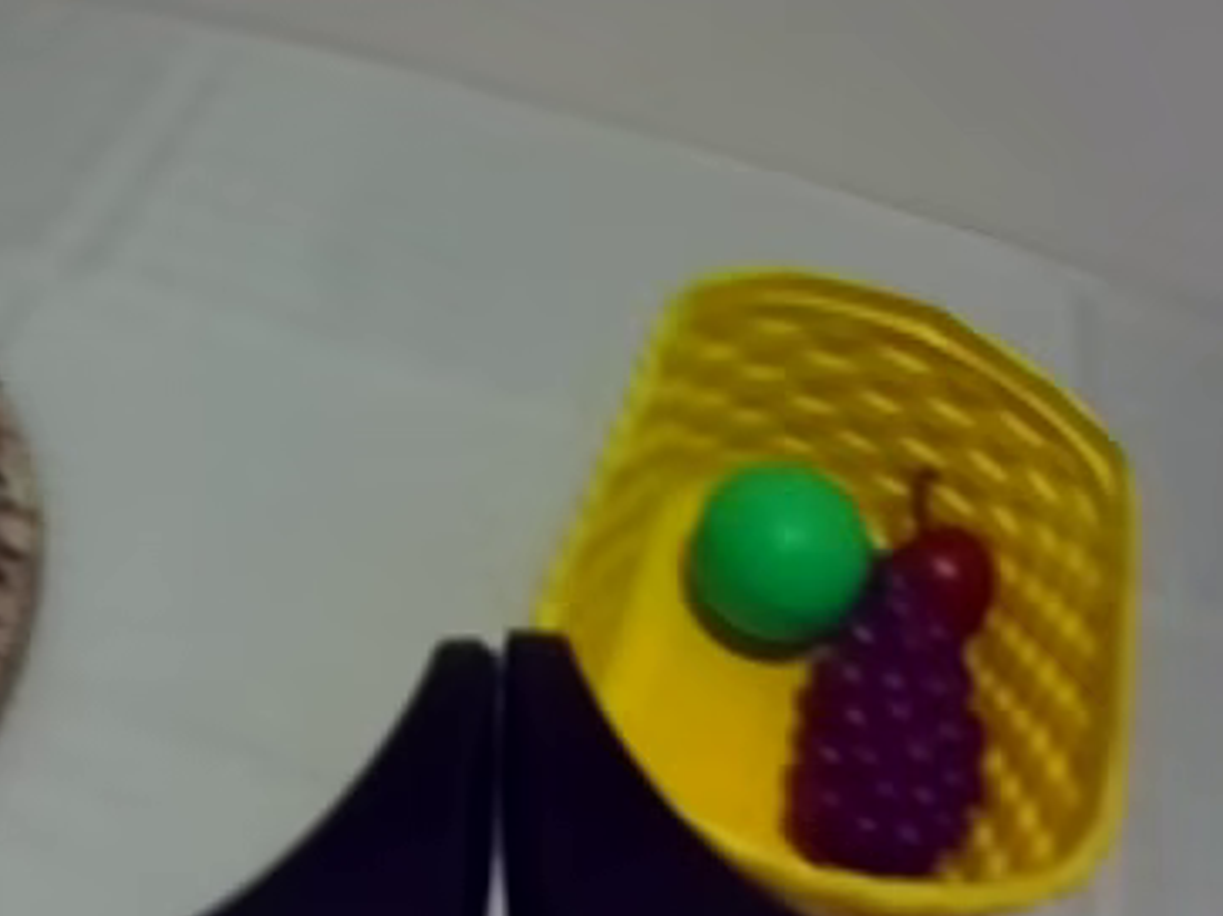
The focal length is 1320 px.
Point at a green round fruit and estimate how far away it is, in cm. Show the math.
Pixel: (779, 550)
Edges: (697, 520), (857, 600)
Size in the image = √((857 - 697)² + (600 - 520)²) = 179 px
Real size ≈ 6.3 cm
Depth = focal length × real size / size in the image = 1320 × 6.3 / 179 = 46.5 cm
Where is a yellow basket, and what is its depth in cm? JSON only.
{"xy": [887, 348], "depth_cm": 46.9}
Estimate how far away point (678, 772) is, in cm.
43.4
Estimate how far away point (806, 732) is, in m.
0.428
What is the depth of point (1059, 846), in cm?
35.1
